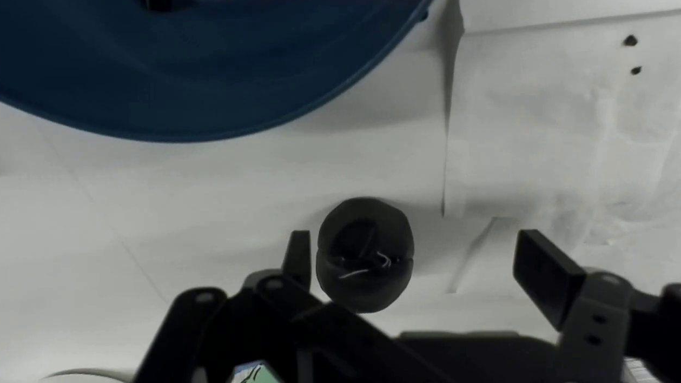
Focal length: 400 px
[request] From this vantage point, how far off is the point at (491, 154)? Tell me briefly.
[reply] That's 21.0 centimetres.
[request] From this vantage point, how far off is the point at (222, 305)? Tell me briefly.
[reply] Roughly 10.7 centimetres from the viewpoint.
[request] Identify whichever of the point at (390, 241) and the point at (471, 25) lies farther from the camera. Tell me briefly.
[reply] It's the point at (390, 241).
